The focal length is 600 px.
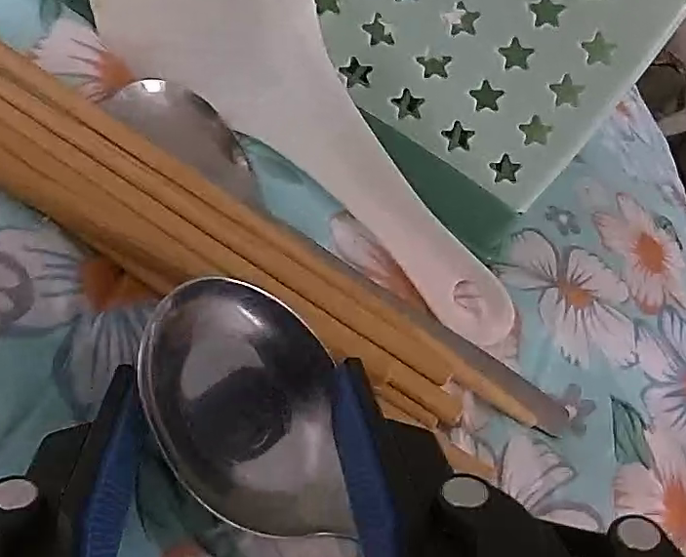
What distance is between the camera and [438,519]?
0.261 feet

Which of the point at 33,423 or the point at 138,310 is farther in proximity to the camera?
the point at 138,310

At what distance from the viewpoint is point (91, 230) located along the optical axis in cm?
13.2

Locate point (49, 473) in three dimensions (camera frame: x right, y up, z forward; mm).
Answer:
(-42, -30, 78)

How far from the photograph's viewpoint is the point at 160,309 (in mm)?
117

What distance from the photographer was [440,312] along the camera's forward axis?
17.7 centimetres

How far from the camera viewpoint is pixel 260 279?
14.4 cm

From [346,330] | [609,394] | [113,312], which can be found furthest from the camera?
[609,394]

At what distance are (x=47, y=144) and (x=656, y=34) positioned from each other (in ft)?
0.559

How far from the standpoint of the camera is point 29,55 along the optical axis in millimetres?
156

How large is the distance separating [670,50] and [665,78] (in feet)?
0.727

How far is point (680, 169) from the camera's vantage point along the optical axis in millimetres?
2045

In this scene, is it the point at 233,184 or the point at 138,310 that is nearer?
the point at 138,310

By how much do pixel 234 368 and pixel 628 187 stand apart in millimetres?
245

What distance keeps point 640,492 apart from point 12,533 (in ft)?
0.597

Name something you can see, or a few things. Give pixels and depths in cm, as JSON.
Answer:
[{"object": "steel spoon", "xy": [251, 419], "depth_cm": 12.2}]

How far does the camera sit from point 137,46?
0.167 meters

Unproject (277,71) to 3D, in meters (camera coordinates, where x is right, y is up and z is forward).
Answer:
(-0.018, 0.060, 0.166)
